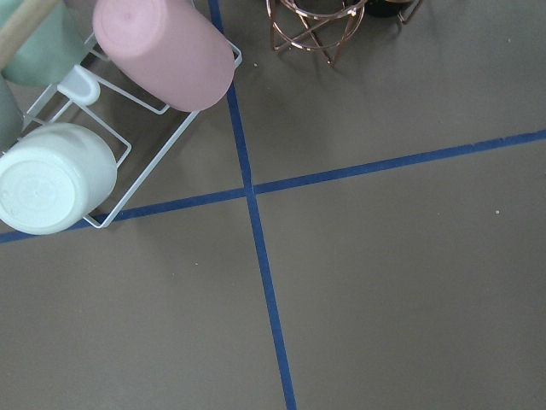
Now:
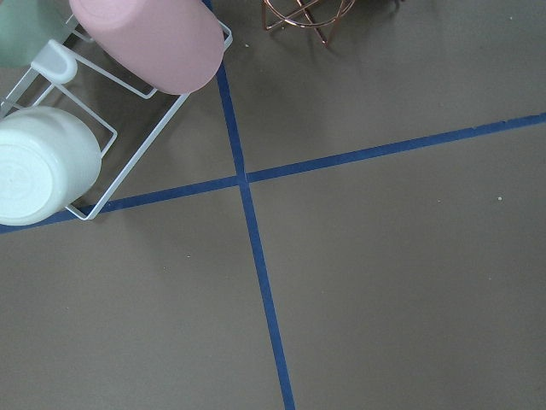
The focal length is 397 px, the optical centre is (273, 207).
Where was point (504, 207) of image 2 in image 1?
[502, 220]
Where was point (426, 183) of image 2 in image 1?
[425, 197]
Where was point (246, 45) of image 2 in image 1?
[255, 64]
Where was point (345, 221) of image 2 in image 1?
[348, 233]
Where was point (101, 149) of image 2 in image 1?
[116, 162]
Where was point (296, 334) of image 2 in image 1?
[299, 341]
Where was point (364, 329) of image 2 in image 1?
[365, 337]
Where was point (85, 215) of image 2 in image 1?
[99, 223]
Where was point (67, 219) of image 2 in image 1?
[82, 227]
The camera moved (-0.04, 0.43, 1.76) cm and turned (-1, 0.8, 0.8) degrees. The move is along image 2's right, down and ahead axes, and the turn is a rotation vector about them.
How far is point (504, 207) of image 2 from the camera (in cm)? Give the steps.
Same point in image 1: (502, 220)
Lens distortion: small
Without the rotation = (502, 220) rotated by (1, -0.8, -0.8) degrees = (495, 210)
Parallax in x = 495 - 504 = -9 px, too small to triangulate
Depth by eye ≈ 39.3 cm
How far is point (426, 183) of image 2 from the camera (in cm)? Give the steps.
Same point in image 1: (425, 197)
Lens distortion: small
Without the rotation = (425, 197) rotated by (1, -0.8, -0.8) degrees = (419, 188)
Parallax in x = 419 - 426 = -7 px, too small to triangulate
Depth by eye ≈ 39.1 cm
